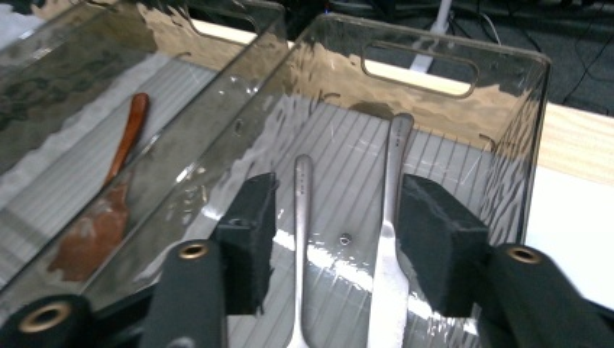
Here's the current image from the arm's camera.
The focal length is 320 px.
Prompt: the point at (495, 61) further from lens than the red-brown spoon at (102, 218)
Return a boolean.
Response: True

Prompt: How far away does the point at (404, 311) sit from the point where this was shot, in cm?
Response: The camera is 18.1 centimeters from the point at (404, 311).

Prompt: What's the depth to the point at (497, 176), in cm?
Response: The depth is 20.1 centimeters.

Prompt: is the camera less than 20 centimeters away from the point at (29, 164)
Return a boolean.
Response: False

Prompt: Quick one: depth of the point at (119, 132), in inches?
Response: It's roughly 11.4 inches from the lens.

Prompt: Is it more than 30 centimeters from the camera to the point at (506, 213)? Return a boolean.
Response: False

